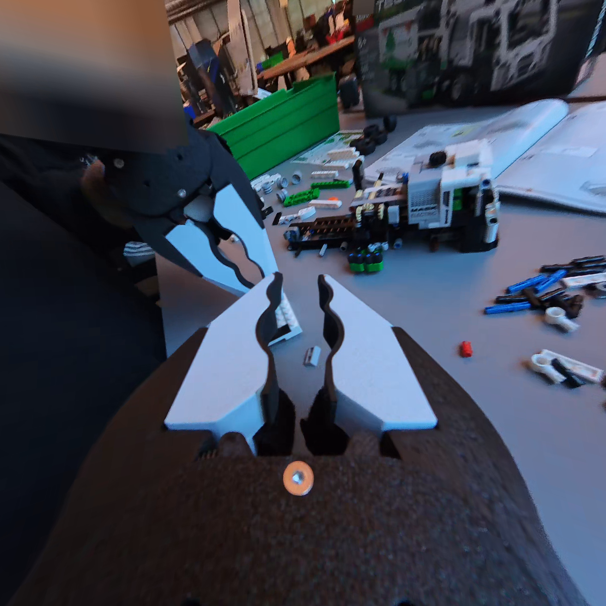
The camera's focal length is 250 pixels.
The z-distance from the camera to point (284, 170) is 21 in.
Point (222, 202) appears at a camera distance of 8 in.
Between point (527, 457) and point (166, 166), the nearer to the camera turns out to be point (527, 457).
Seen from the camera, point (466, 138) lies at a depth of 14 in.
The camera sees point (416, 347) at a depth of 3 in.
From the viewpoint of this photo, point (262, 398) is 3 in away.
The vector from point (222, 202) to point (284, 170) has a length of 16 in.
